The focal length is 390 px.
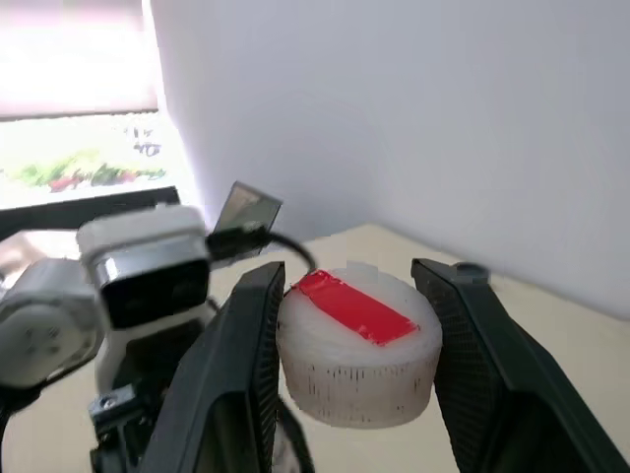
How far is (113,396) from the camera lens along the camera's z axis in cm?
15.5

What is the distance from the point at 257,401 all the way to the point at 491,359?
1.53 inches

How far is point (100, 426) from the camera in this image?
0.146 meters

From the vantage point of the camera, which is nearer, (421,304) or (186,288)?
(421,304)

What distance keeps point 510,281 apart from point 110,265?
70.4 cm

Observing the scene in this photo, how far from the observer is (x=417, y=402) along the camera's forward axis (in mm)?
80

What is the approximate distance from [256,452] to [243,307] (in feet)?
0.081

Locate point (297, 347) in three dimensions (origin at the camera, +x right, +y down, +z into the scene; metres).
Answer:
(-0.002, 0.023, 0.080)

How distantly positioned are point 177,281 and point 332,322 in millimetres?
83

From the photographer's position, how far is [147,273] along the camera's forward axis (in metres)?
0.136

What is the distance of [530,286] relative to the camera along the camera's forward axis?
2.212ft

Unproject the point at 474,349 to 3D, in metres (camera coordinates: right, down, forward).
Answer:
(0.029, 0.020, 0.069)

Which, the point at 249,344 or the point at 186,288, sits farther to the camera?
the point at 186,288

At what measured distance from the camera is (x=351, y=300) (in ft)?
0.284

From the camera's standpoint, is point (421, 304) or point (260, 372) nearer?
point (260, 372)

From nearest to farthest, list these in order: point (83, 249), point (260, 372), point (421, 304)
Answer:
point (260, 372), point (421, 304), point (83, 249)

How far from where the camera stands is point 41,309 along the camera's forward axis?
206 millimetres

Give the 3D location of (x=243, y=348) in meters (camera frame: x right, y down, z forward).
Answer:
(-0.011, 0.019, 0.066)

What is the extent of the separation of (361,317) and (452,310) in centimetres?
1.8

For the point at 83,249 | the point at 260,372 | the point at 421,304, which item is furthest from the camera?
the point at 83,249

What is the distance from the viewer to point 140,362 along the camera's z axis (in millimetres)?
165

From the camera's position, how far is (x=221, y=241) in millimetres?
173

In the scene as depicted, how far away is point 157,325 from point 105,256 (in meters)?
0.039
